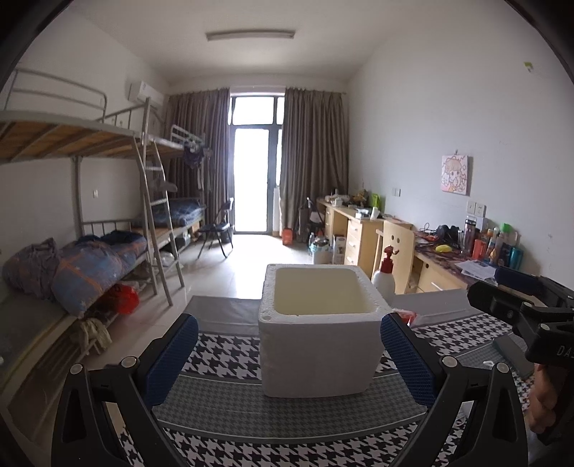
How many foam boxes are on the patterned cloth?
Just one.
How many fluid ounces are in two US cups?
16 fluid ounces
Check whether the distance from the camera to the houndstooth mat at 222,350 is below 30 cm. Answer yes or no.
No
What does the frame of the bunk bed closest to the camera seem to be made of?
It seems to be made of metal.
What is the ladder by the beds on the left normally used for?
It is used for climbing up to and down from the top bunk.
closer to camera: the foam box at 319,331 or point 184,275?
The foam box at 319,331
